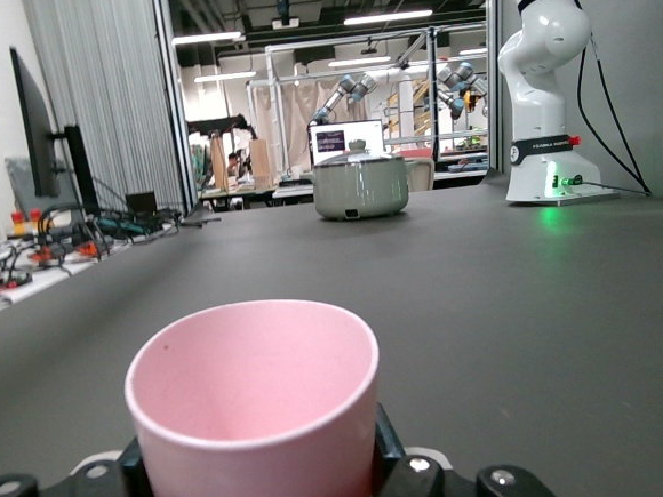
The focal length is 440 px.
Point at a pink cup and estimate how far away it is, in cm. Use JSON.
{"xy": [250, 397], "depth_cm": 15.3}
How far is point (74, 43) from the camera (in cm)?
262.3
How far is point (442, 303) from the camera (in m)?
0.43
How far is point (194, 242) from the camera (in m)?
1.01
